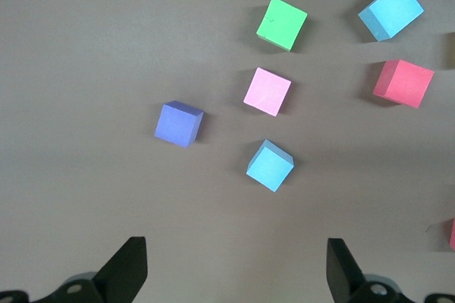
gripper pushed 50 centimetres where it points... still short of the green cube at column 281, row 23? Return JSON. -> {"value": false}
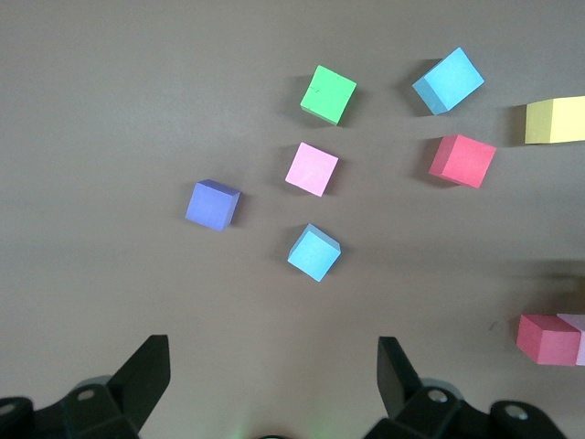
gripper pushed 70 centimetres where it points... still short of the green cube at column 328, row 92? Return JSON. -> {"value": false}
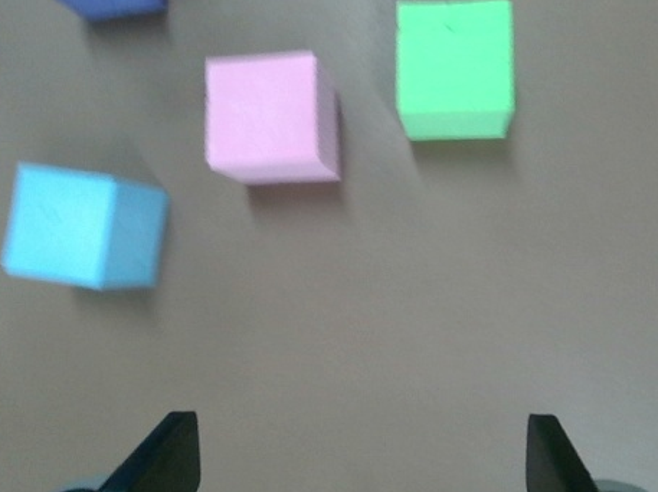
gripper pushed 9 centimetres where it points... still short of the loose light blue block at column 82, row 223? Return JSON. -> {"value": true}
